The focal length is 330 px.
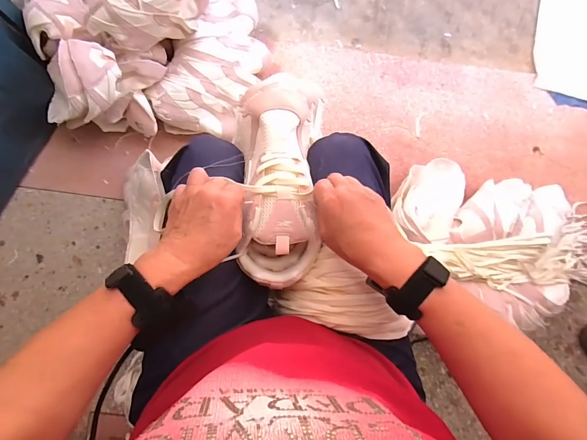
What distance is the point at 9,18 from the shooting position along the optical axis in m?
0.65

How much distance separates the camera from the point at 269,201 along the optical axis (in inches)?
15.28

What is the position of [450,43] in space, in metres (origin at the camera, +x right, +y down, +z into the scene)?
(0.450, -0.509, 0.988)

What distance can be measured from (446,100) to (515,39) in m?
0.30

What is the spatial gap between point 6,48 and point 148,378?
2.294ft

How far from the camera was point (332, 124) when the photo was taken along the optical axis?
93.2 centimetres

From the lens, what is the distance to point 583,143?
0.99m

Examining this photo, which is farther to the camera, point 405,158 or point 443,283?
point 405,158

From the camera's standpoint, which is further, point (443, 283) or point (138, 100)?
point (138, 100)

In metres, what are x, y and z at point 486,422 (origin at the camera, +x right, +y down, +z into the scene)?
(0.154, 0.163, 0.277)

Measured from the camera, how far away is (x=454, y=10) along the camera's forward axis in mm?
994

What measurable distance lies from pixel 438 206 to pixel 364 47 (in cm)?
48.6

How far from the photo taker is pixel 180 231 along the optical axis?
0.31 metres

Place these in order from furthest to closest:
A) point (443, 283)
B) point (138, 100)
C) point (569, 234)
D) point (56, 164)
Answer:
point (569, 234)
point (56, 164)
point (138, 100)
point (443, 283)

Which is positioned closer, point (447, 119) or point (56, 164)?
point (56, 164)

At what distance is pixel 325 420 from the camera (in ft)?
0.59

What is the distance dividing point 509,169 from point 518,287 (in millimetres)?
337

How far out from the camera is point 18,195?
32.21 inches

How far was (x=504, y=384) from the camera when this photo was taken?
0.849 feet

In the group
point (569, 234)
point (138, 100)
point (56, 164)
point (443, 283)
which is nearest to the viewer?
point (443, 283)

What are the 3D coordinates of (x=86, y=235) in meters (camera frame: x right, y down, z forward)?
(-0.544, 0.041, 0.843)

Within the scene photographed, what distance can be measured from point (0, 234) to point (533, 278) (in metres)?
1.32

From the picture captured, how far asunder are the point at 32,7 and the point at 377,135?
2.752 ft
